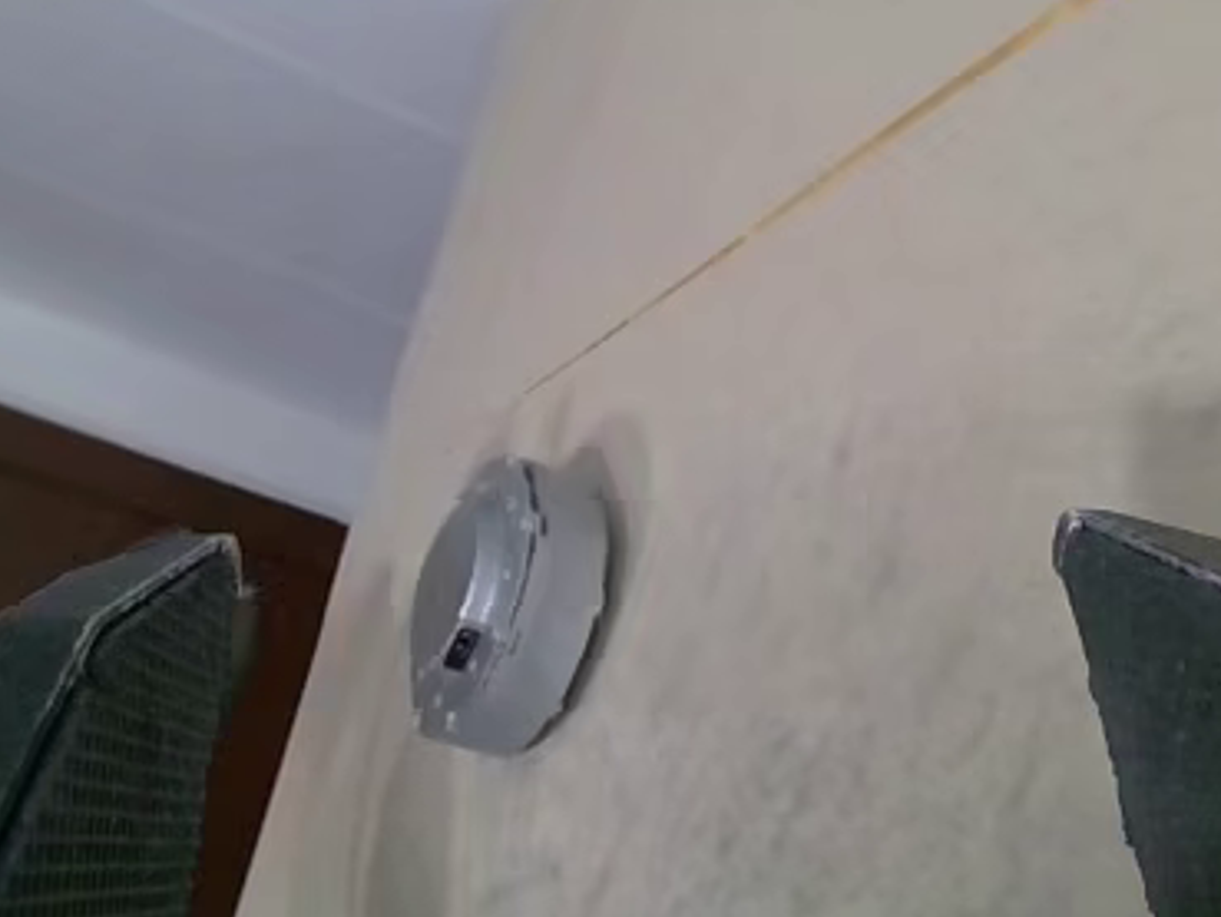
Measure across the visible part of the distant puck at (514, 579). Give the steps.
Actual size ≈ 8.8 cm
Opposite edges: (473, 748), (543, 465)
Size in the image = √((543 − 473)² + (748 − 465)²) = 292 px
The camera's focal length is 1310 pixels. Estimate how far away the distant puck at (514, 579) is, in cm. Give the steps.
Distance from the camera = focal length × actual size / size in the image = 1310 × 8.8 / 292 = 39.5 cm
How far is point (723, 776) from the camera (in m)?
0.288
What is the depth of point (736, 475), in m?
0.335
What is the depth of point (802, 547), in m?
0.289
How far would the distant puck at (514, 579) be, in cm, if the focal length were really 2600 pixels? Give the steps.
Distance from the camera = focal length × actual size / size in the image = 2600 × 8.8 / 292 = 78.4 cm
